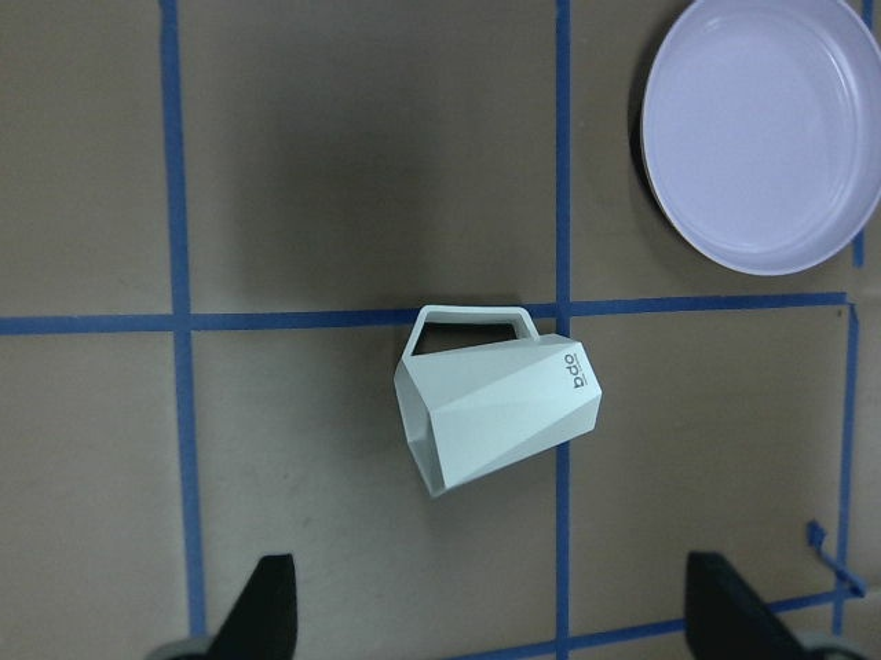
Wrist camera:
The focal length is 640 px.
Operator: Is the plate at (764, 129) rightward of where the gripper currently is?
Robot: yes
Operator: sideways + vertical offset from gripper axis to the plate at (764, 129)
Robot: right by 21.3 centimeters, then up by 16.9 centimeters
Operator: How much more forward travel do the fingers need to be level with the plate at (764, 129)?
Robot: around 30.5 centimeters
